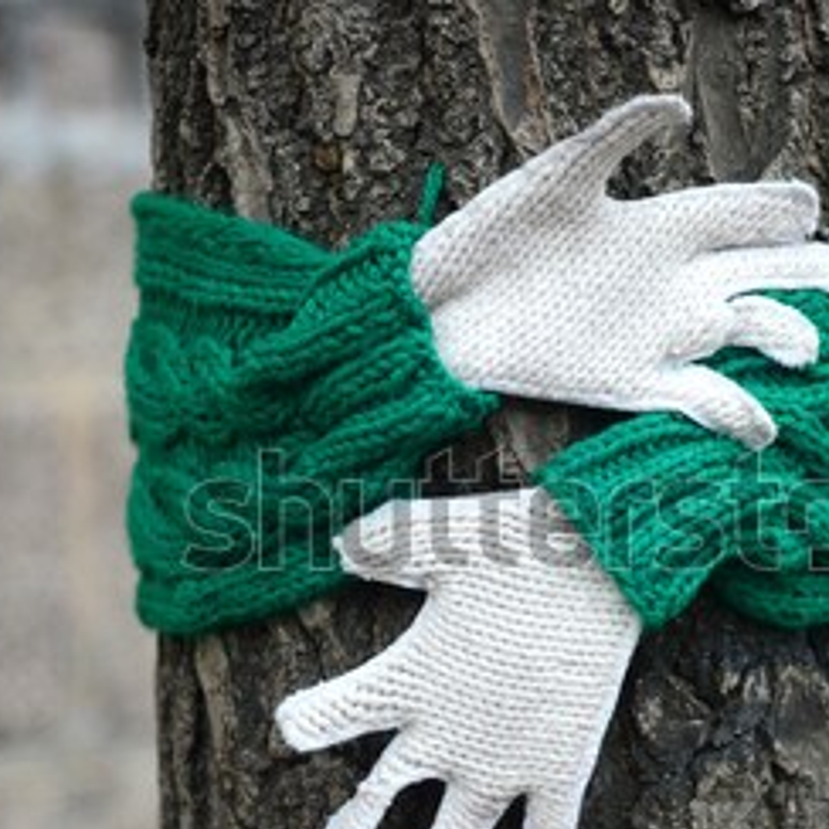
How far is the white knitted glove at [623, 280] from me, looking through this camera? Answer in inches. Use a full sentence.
The camera is separated from the white knitted glove at [623, 280] by 50.0 in.

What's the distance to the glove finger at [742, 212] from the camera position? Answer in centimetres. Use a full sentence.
The glove finger at [742, 212] lies at roughly 128.5 cm from the camera.

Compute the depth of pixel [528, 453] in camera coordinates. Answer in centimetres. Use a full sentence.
Looking through the camera, pixel [528, 453] is about 127.8 cm away.

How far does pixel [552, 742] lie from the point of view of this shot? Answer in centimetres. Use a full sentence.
The estimated depth of pixel [552, 742] from the camera is 126.7 cm.

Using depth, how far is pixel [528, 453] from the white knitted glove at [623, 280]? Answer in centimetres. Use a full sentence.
Measured in 3D, the distance from pixel [528, 453] to the white knitted glove at [623, 280] is 8.2 cm.

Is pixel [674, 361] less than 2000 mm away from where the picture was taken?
Yes

